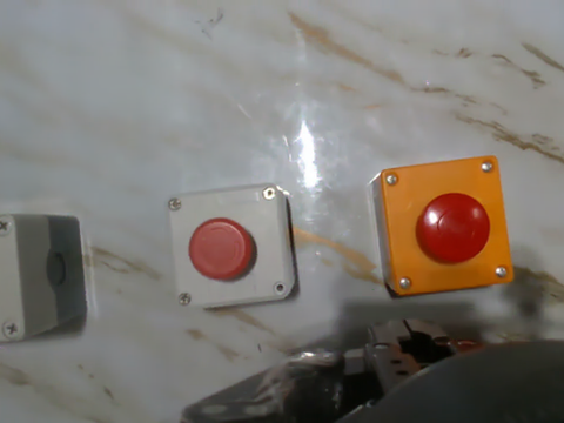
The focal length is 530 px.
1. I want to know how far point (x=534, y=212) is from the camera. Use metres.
approx. 0.378 metres
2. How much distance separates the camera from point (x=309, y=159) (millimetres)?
approx. 390 millimetres
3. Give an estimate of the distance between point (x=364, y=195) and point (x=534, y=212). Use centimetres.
approx. 12.3 centimetres
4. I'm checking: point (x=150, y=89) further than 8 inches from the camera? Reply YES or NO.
YES
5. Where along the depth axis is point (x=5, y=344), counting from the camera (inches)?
approx. 15.8 inches
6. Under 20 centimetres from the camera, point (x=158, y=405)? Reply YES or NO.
NO
